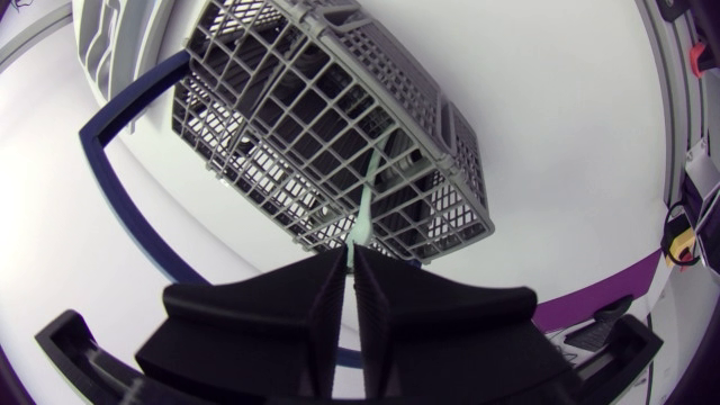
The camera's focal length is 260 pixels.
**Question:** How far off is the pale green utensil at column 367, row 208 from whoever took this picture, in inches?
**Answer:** 5.8 inches

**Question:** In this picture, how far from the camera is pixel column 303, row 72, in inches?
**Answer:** 4.6 inches

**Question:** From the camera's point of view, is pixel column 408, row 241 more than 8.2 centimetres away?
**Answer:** yes

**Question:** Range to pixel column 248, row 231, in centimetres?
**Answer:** 51.0 centimetres

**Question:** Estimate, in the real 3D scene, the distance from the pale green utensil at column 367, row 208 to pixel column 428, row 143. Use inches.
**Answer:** 2.1 inches

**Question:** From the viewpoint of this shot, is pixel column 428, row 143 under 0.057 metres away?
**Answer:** no

